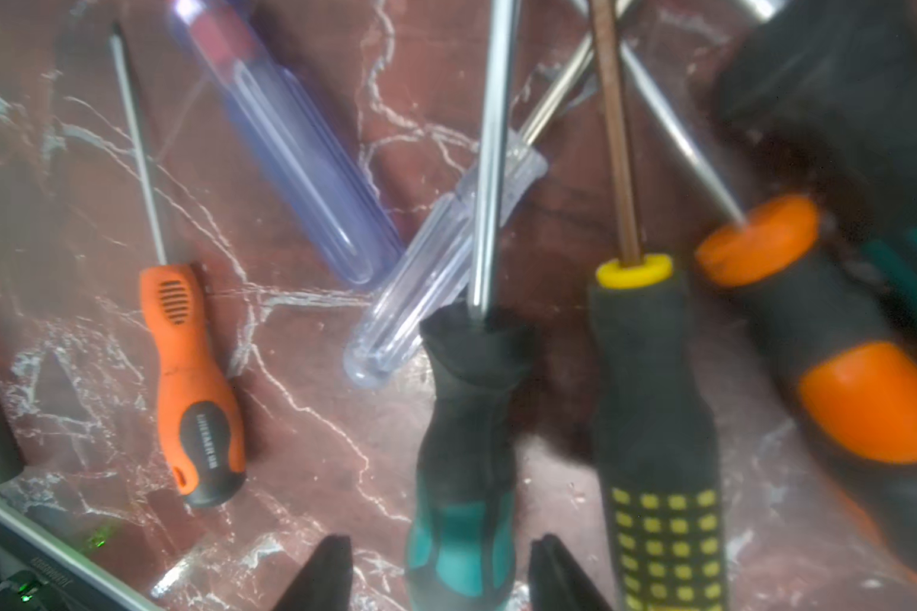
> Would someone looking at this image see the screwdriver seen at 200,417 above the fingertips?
Yes
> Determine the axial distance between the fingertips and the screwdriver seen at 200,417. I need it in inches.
1.9 inches
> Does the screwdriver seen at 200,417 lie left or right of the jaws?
Left
